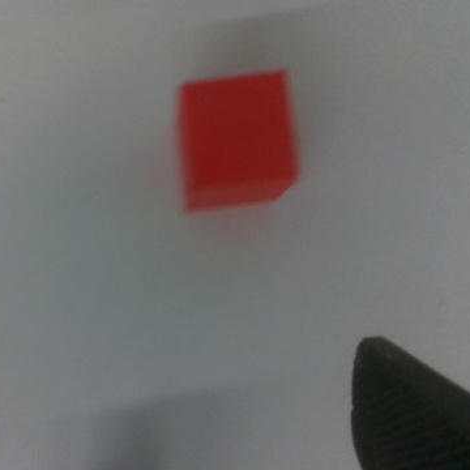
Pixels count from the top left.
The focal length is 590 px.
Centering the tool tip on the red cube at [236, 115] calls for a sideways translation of 3.3 centimetres to the right.
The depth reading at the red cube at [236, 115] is 26.2 centimetres.
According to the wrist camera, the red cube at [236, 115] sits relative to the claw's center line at 2.8 centimetres up.
